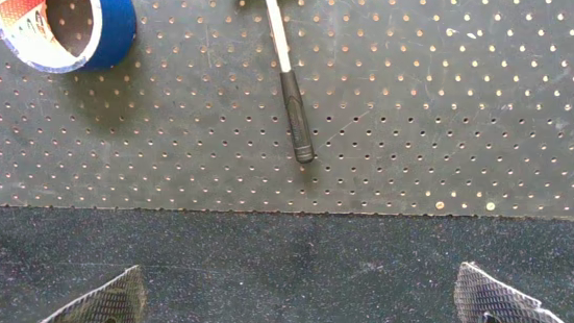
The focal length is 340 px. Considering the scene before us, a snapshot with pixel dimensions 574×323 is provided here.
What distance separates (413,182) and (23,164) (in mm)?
416

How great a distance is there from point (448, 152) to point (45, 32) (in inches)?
15.15

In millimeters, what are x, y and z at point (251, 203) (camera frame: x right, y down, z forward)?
(-37, 45, 367)

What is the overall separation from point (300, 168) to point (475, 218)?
0.610 feet

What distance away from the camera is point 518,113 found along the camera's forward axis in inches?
11.72

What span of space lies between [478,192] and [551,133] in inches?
3.20

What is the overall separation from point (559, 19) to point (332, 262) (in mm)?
275

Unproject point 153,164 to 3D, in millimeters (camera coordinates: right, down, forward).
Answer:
(-139, 3, 363)

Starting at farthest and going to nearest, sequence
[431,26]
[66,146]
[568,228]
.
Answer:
[66,146], [568,228], [431,26]

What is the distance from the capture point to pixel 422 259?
0.29 m

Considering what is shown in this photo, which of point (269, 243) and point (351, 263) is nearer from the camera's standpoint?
point (351, 263)

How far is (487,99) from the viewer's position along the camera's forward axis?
0.975ft

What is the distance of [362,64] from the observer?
0.984 ft

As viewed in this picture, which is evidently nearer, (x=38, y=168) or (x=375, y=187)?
(x=375, y=187)

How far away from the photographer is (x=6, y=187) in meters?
0.39

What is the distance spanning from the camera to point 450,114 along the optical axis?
30.6 centimetres

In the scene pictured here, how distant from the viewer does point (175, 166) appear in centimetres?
36.1

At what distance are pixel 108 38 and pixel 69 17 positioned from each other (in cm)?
7.2

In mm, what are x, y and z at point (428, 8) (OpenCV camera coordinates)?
(117, -126, 277)

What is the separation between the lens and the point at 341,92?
0.31 meters

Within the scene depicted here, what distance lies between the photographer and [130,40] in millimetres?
315

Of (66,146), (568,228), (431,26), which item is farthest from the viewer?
(66,146)

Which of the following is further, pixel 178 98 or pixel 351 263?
pixel 178 98
